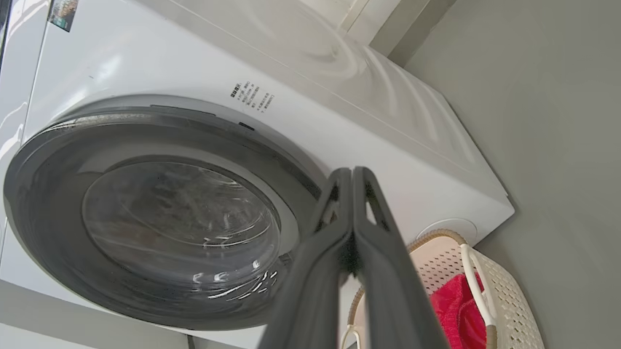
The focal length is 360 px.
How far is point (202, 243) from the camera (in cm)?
69.0
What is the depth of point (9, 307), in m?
1.551
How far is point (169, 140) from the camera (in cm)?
44.7
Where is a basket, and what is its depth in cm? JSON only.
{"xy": [443, 256], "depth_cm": 59.9}
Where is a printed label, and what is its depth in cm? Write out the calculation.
Pixel: (249, 94)
Endpoints: (234, 85), (268, 105)
Apparent size = √((268 - 234)² + (105 - 85)²) = 39 px
Physical size ≈ 4.8 cm
Depth = focal length · physical size / apparent size = 360 · 4.8 / 39 = 44.3 cm
